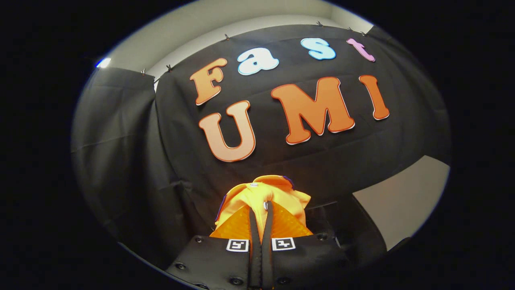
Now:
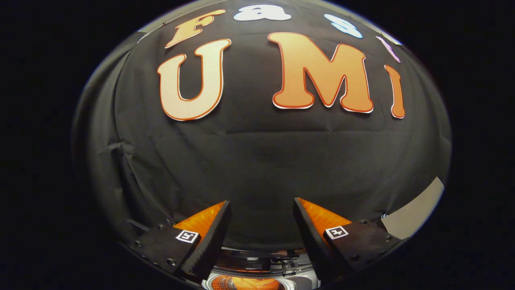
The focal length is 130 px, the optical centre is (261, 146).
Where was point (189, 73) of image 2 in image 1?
[227, 129]
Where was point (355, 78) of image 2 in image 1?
[335, 106]
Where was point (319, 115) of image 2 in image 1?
[317, 142]
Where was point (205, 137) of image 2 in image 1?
[251, 169]
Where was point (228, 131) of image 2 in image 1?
[265, 163]
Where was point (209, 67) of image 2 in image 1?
[241, 124]
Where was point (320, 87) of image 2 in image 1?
[312, 123]
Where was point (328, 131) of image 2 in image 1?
[324, 150]
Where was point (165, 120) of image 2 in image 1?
[216, 162]
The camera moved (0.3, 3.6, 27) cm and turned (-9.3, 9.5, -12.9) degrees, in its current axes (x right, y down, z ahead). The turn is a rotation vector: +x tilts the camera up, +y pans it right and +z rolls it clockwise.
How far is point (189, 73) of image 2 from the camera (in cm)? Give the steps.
In image 1: (227, 129)
Lens distortion: too large to triangulate
Estimated depth ~ 32.9 cm
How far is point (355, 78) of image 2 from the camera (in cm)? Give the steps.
In image 1: (335, 106)
Lens distortion: too large to triangulate
Estimated depth ~ 29.6 cm
